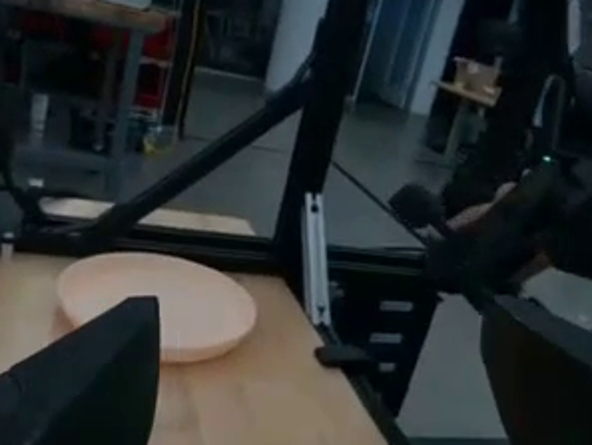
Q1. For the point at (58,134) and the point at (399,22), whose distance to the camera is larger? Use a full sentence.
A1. For the point at (58,134) versus the point at (399,22), the deeper object is the point at (399,22).

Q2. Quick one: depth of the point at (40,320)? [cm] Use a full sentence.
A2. Measured from the camera, the point at (40,320) is 58.2 cm away.

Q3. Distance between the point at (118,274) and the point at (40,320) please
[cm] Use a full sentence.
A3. Going straight from the point at (118,274) to the point at (40,320) covers 11.3 cm.

